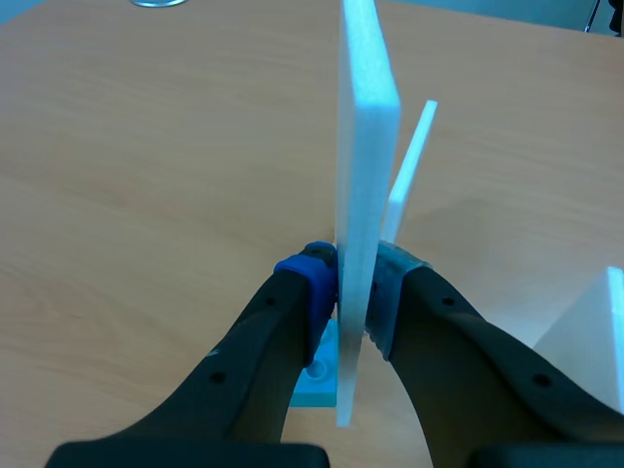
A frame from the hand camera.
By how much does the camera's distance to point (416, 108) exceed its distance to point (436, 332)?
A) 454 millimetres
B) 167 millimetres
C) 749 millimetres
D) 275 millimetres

D

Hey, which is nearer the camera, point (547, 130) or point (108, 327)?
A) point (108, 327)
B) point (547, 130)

A

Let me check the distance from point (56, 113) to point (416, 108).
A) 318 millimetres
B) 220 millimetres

A

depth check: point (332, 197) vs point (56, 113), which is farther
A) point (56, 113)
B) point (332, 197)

A

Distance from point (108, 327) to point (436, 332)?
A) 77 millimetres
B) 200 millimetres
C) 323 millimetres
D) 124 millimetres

B

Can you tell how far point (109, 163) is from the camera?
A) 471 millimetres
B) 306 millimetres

B

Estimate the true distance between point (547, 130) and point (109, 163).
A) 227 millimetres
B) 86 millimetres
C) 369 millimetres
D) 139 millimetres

C

